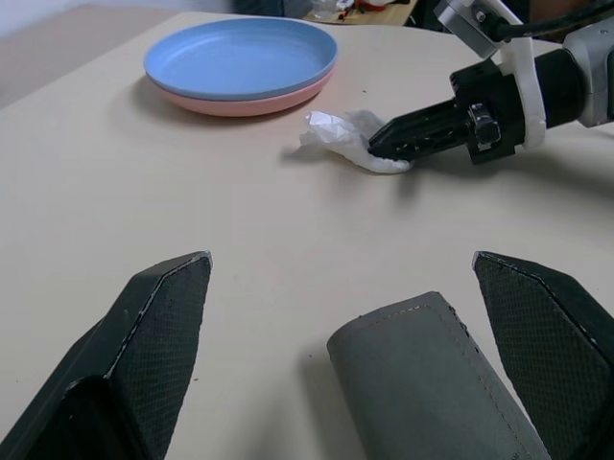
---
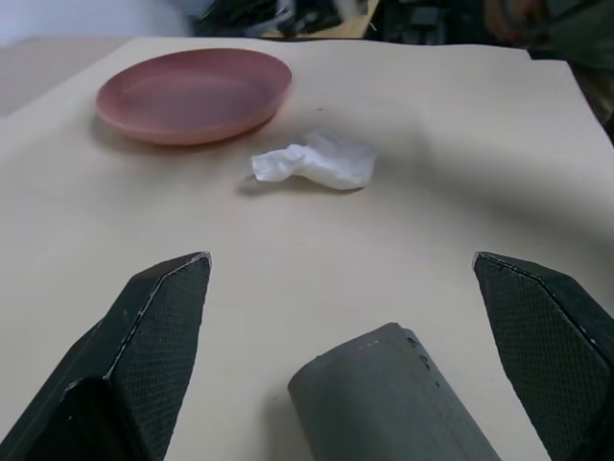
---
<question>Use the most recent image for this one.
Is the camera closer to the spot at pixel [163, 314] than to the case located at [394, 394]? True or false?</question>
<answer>True</answer>
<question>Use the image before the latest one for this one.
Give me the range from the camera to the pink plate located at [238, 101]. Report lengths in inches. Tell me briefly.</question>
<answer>About 13.1 in.</answer>
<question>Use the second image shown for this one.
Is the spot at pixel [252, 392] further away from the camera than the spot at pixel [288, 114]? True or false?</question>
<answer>False</answer>
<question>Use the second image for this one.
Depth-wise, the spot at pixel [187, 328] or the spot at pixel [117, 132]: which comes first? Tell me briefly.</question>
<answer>The spot at pixel [187, 328] is closer to the camera.</answer>
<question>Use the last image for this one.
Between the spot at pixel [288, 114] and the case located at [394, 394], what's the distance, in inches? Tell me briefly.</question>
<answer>I get 12.0 in.</answer>
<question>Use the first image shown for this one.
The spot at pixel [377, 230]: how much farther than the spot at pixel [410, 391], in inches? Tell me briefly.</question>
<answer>It's 4.2 in deeper.</answer>
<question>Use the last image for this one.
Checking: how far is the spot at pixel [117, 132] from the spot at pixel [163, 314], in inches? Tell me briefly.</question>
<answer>approx 14.7 in</answer>
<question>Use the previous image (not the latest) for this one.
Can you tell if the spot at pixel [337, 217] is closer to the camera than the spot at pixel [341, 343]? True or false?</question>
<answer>False</answer>
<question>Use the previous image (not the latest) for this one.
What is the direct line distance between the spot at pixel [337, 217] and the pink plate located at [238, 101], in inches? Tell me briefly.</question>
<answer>Looks like 6.1 in.</answer>
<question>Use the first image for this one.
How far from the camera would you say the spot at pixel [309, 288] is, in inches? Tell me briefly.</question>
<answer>That's 8.4 in.</answer>
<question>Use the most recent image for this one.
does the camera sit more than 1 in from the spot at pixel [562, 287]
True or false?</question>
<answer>True</answer>
